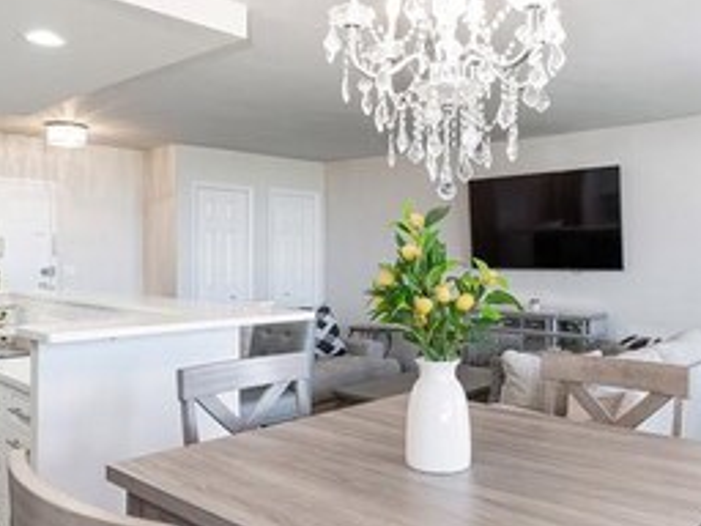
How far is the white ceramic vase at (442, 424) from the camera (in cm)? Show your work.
Edge pixels: (438, 360), (437, 475)
Physical size ≈ 25.7 cm
Size in the image = √((438 − 437)² + (475 − 360)²) = 115 px
Focal length ≈ 670 px
Depth = focal length × physical size / size in the image = 670 × 25.7 / 115 = 149.7 cm
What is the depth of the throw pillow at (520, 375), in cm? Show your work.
Edge pixels: (521, 350), (521, 408)
Physical size ≈ 29.0 cm
Size in the image = 408 − 350 = 58 px
Depth = focal length × physical size / size in the image = 670 × 29.0 / 58 = 335.0 cm
